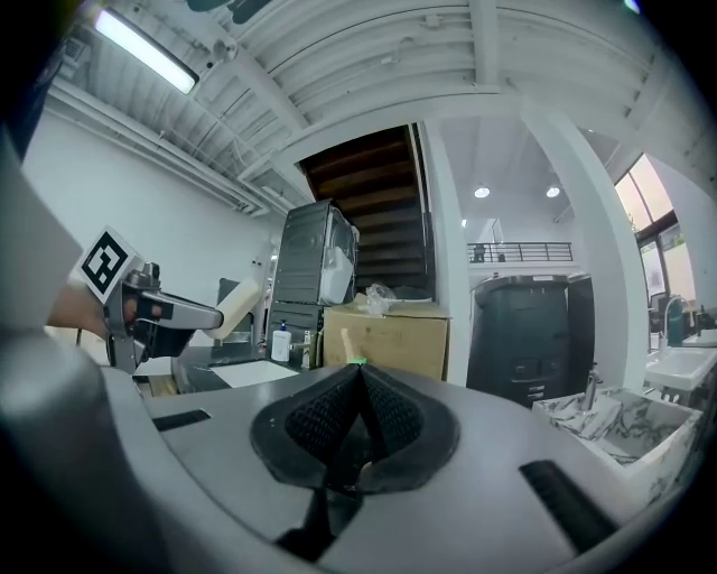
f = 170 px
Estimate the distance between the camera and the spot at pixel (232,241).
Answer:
7.4 ft
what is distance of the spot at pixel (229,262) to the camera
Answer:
7.3 ft
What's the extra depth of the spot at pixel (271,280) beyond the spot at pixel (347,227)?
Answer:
4.7 ft
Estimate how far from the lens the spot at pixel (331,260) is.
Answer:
4.2 ft
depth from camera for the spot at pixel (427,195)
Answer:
6.7 ft
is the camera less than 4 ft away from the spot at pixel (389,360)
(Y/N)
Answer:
Y
